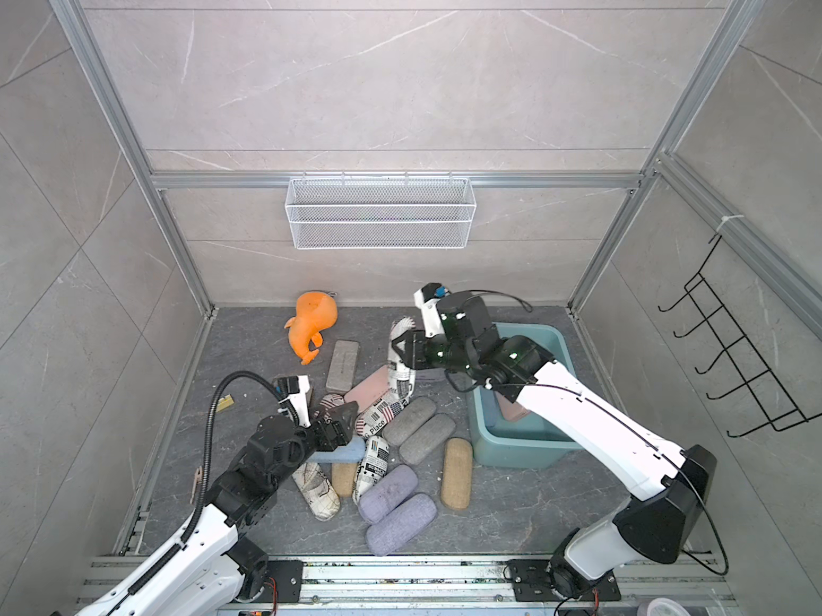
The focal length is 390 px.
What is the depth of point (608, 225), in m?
1.055
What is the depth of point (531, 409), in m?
0.515
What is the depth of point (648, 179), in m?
0.925
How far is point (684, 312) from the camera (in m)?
0.862
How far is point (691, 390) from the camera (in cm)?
84.0
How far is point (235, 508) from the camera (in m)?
0.538
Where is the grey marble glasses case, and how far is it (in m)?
(347, 352), 1.082 m
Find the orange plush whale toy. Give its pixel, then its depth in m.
(316, 312), 1.114 m
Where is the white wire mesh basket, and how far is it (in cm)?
(322, 217), 90.1 cm
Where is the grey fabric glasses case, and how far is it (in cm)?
(433, 434), 91.6 cm
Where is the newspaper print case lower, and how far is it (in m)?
(375, 465), 0.860 m
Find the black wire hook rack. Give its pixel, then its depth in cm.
(778, 407), 66.1 cm
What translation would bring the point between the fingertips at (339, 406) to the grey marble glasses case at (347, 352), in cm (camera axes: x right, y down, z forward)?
-0.8, -9.7, 31.7
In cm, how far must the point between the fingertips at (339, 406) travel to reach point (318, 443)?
10.8
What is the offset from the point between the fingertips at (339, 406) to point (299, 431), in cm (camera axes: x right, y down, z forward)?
-6.1, 2.5, -10.2
